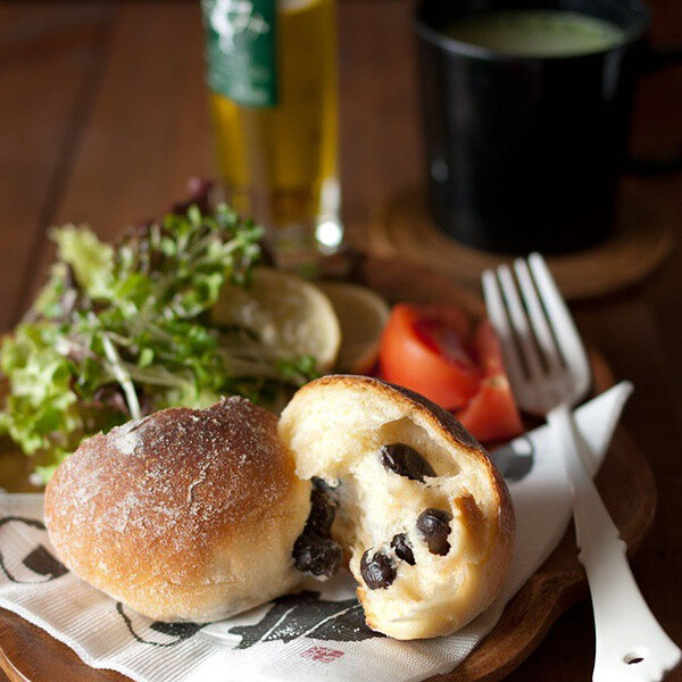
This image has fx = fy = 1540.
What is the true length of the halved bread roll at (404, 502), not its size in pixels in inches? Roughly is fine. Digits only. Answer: 3
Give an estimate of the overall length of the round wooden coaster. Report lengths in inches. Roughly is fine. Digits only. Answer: 5
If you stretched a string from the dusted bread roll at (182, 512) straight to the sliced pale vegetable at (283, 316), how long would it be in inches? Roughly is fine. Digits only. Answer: 6
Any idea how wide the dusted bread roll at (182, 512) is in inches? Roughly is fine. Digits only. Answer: 3
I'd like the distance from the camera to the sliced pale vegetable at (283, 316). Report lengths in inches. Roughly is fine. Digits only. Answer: 22
